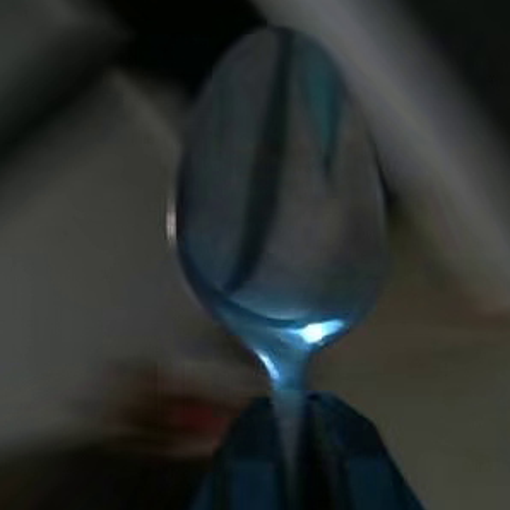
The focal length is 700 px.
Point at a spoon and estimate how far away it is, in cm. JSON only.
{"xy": [276, 216], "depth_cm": 12.8}
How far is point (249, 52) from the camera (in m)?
0.131
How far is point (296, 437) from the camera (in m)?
0.095
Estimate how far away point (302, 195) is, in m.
0.129
